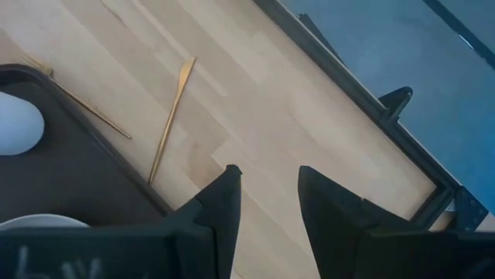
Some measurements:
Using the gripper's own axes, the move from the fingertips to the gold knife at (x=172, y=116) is 13 centimetres to the left, 5 centimetres down and 29 centimetres forward.
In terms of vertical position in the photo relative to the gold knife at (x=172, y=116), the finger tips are further down.
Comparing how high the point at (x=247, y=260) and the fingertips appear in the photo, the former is lower.
